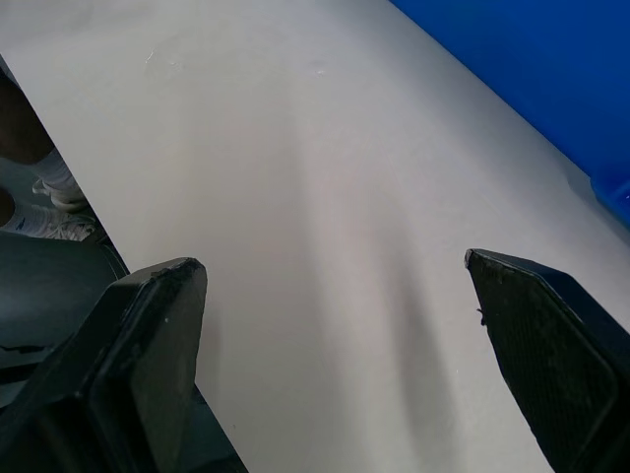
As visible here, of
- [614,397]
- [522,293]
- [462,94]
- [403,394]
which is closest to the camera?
[614,397]

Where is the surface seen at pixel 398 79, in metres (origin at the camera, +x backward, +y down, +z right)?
(-0.202, -0.081, 0.044)

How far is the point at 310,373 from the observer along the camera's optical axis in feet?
0.445

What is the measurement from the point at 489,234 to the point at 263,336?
10.2cm

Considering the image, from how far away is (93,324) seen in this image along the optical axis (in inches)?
2.39

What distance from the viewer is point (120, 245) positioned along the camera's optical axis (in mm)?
155

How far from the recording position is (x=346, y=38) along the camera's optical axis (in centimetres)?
21.2

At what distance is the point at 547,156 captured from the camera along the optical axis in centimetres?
17.0

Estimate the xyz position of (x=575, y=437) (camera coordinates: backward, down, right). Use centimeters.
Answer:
(-6.2, 3.3, 4.3)

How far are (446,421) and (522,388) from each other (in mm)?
66

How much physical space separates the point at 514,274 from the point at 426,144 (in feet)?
0.387

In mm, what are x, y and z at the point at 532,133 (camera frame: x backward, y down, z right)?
(-176, -46, 100)

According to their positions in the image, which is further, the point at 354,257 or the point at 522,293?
the point at 354,257

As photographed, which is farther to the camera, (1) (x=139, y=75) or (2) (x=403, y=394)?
(1) (x=139, y=75)

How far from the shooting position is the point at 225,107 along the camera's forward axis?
192 mm

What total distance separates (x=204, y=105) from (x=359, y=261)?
0.110 m

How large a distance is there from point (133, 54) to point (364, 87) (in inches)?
4.95

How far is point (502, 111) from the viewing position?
0.601 feet

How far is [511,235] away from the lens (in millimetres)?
159

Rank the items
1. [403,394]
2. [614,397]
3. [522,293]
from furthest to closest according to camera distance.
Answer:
[403,394] > [522,293] > [614,397]

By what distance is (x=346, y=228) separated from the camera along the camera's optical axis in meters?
0.165
